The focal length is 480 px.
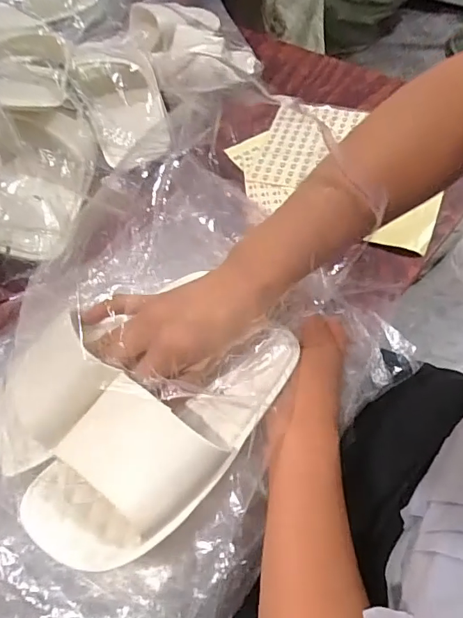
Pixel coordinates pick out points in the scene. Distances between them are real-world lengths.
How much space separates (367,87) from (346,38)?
1.673 metres

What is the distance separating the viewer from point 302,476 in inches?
13.52

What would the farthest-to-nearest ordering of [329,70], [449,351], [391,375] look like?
[449,351] → [329,70] → [391,375]

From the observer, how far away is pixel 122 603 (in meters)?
0.335

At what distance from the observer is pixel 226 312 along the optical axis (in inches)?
13.71

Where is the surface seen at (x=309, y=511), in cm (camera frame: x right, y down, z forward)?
(5.5, 14.2, 32.9)

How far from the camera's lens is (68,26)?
83.3 centimetres

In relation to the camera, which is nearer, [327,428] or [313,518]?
[313,518]

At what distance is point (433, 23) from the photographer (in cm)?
227.0

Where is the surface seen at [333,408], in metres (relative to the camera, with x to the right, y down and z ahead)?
(0.081, 0.078, 0.372)

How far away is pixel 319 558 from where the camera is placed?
12.16 inches

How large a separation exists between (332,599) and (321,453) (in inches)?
3.81

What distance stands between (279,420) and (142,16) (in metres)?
0.718

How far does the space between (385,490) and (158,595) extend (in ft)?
0.875

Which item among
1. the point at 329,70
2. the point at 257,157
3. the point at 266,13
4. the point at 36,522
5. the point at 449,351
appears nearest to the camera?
the point at 36,522

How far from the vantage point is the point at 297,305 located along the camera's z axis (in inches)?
15.95

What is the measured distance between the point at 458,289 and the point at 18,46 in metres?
1.147

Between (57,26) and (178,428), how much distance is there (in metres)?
0.786

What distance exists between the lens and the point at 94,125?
2.148 feet

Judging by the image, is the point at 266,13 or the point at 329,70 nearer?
the point at 329,70

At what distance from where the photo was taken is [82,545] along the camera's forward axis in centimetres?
30.1

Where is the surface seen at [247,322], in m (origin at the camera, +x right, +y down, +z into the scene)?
(0.012, 0.010, 0.353)

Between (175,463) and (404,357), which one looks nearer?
(175,463)
